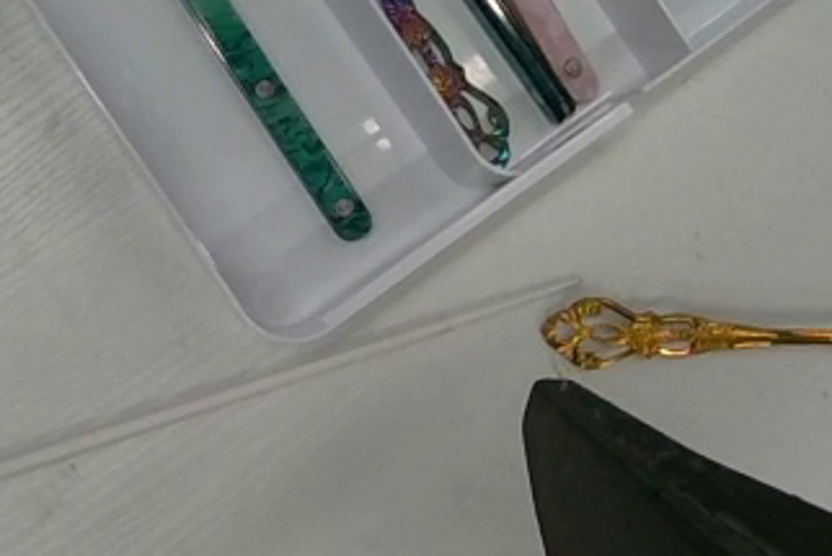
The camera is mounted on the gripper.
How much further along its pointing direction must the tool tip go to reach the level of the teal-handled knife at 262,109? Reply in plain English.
The teal-handled knife at 262,109: 170 millimeters.
